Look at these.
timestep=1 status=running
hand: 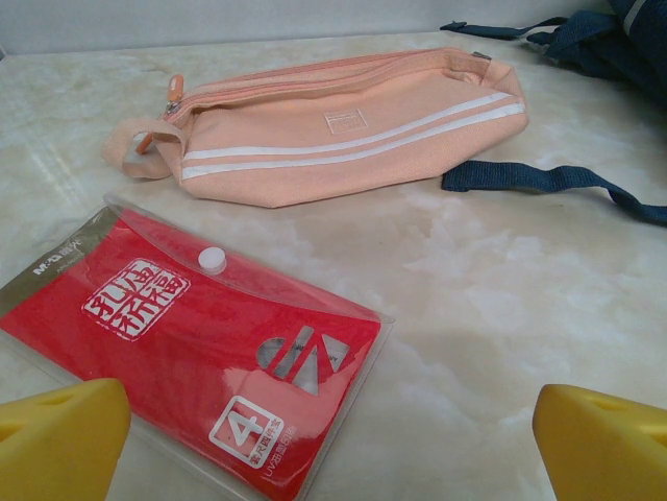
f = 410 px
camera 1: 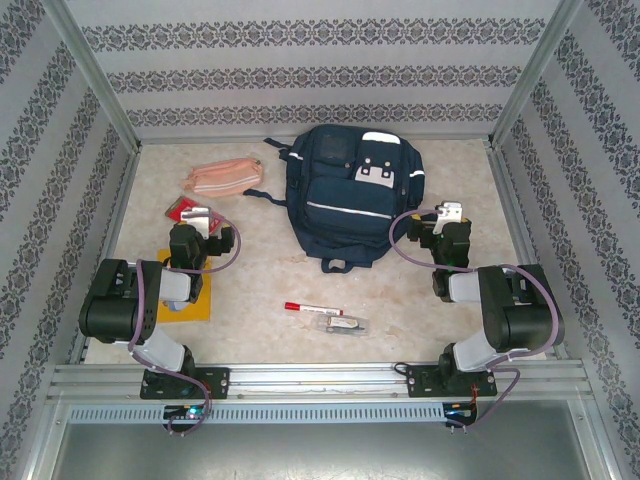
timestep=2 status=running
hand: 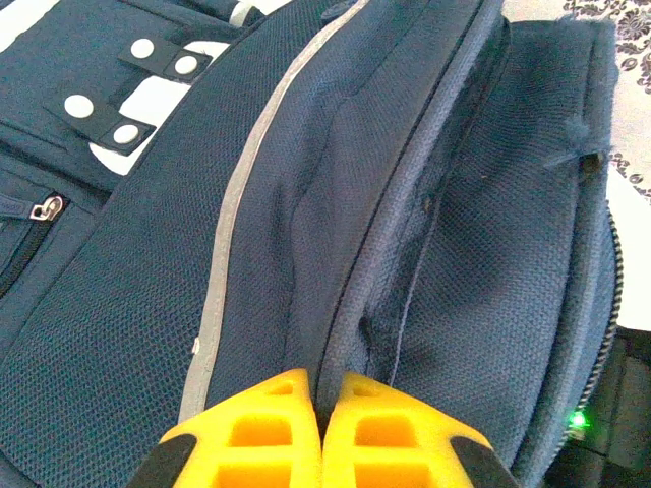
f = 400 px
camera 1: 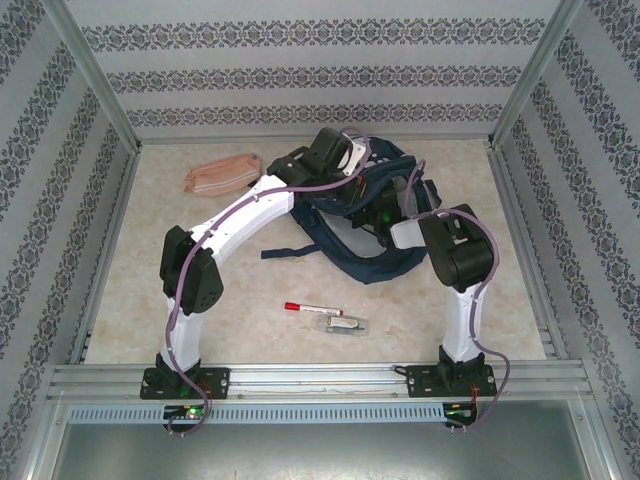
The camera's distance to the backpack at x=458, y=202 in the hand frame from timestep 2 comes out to 0.115 meters.
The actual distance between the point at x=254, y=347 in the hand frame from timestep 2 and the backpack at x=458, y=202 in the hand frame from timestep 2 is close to 0.074 meters.
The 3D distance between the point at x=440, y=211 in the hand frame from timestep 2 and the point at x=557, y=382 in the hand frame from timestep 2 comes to 0.053 meters.
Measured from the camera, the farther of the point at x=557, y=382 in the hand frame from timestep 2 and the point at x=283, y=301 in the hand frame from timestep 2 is the point at x=283, y=301 in the hand frame from timestep 2.
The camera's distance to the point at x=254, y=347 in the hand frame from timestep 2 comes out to 0.121 meters.
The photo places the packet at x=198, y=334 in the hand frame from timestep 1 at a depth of 0.169 meters.
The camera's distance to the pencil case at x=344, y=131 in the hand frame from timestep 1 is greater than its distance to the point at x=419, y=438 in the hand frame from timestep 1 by 0.100 meters.
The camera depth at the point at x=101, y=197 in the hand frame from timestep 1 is 0.239 meters.
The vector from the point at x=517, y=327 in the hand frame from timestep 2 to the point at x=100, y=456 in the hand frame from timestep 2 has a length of 0.132 meters.
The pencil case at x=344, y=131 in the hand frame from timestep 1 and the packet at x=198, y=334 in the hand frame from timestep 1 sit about 0.147 meters from each other.
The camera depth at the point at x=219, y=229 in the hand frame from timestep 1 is 0.218 meters.
